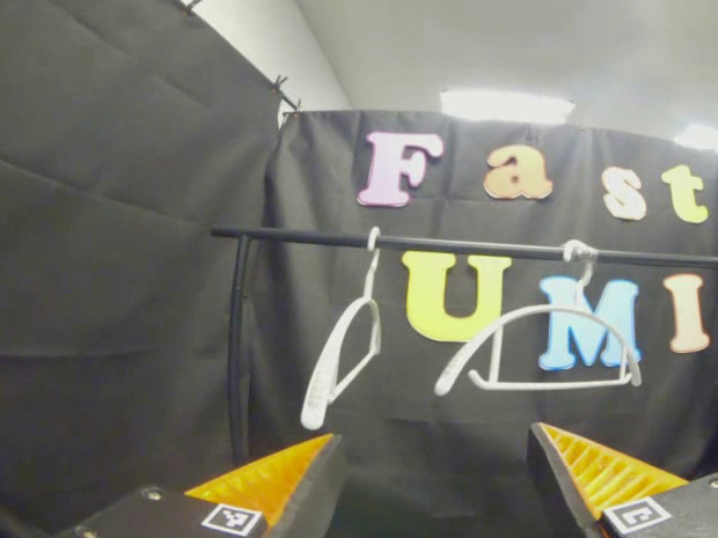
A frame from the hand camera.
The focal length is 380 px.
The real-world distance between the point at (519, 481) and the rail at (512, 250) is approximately 812 millimeters.
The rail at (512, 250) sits 444 millimeters from the camera.
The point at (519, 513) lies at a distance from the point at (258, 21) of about 2501 millimeters.
